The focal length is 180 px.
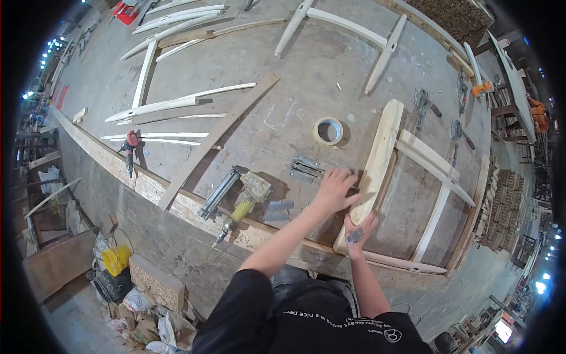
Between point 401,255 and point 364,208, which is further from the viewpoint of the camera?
point 401,255

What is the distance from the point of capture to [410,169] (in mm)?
619

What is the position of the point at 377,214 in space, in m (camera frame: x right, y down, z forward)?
(0.338, 0.110, 0.623)

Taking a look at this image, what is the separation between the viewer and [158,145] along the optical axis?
592 millimetres

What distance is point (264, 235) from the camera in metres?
0.58

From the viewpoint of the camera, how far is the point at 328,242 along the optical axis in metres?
0.64

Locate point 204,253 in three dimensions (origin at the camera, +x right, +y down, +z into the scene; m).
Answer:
(-0.789, 0.635, 1.485)

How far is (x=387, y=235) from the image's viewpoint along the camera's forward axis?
649 mm

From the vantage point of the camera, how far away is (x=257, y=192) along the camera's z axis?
552 mm

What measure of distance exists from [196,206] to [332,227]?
19.53 inches

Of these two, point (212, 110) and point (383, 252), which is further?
point (383, 252)

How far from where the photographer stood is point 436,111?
46.0 centimetres

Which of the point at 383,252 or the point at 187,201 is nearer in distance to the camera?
the point at 187,201

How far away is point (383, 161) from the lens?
551 millimetres

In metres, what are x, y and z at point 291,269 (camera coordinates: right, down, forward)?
(0.010, 0.308, 0.613)

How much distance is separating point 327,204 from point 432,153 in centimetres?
52.9

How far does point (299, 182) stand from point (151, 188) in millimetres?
582

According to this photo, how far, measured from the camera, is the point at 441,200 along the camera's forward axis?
24.15 inches

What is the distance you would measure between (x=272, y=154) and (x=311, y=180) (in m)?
0.16

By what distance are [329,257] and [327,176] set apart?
31.1cm

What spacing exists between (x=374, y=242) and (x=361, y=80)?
2.130 ft
